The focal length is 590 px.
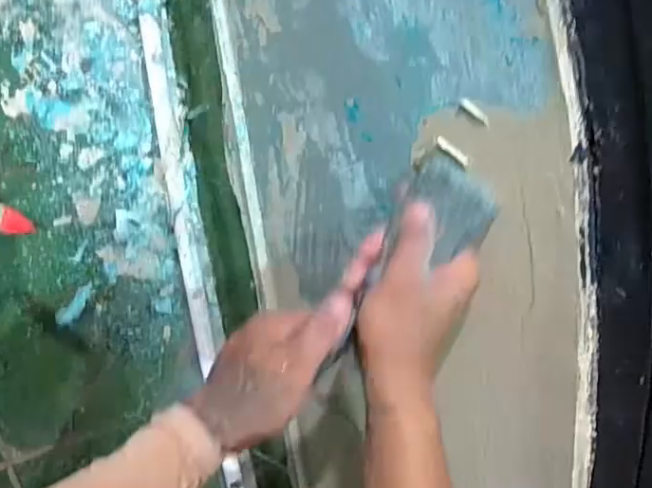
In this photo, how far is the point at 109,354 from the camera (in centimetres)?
61.9

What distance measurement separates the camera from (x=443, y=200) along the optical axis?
0.39 metres

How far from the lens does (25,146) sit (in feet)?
1.77

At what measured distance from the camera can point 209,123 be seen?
0.62 metres

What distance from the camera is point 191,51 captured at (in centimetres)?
61.7

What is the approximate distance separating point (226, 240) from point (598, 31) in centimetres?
47.7

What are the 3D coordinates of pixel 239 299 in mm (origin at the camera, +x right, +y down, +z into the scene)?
(-102, 66, 689)

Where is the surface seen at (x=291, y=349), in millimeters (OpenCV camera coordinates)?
(-21, 64, 351)

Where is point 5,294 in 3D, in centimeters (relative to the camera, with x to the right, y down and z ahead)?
(-32.8, 5.7, 53.8)

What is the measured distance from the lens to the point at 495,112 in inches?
13.96

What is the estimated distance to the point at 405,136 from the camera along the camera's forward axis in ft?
1.37

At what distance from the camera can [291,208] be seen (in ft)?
1.82

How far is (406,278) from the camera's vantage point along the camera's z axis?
1.178ft
